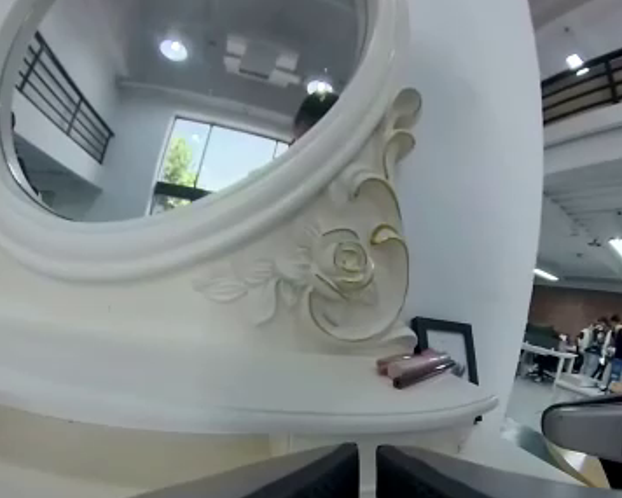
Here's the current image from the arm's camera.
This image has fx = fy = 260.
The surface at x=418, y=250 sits 343 mm from the camera.
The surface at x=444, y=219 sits 362 mm from the camera.
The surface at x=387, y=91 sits 286 mm from the camera.
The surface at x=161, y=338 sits 228 mm from the camera.
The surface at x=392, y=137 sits 290 mm from the camera.
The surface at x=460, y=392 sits 178 mm from the camera.
